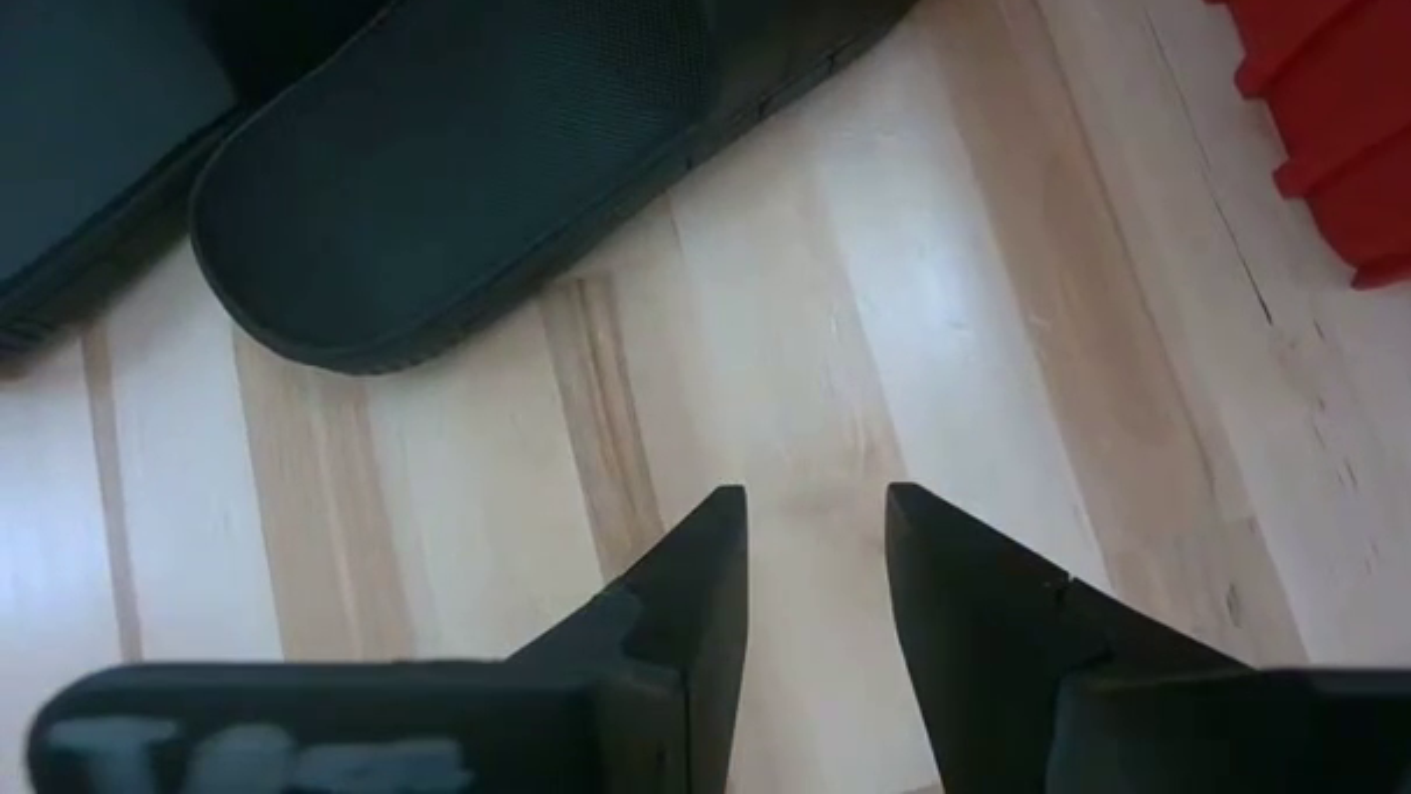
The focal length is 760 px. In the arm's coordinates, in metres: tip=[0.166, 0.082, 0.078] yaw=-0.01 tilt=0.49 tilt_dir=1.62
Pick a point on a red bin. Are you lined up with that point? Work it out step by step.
Red bin: at (1363, 26)
Where the gripper would land: (800, 494)
Error right in the picture ≈ 0.136 m
Error up in the picture ≈ 0.113 m
Picture right, in the arm's axes = (cos(yaw), sin(yaw)) = (cos(-0.01), sin(-0.01)) = (1.000, -0.010)
Picture up, in the arm's axes = (-sin(yaw), cos(yaw)) = (0.010, 1.000)
Move = error right × picture right + error up × picture up = 0.136 × (1.000, -0.010) + 0.113 × (0.010, 1.000) = (0.137, 0.112) m
Goal = tip + move = (0.166, 0.082) + (0.137, 0.112) = (0.303, 0.194) m
Length of the move = √(0.137² + 0.112²) = 0.177 m
Lined up (within 0.02 m)? 0.177 ≥ 0.02, so no
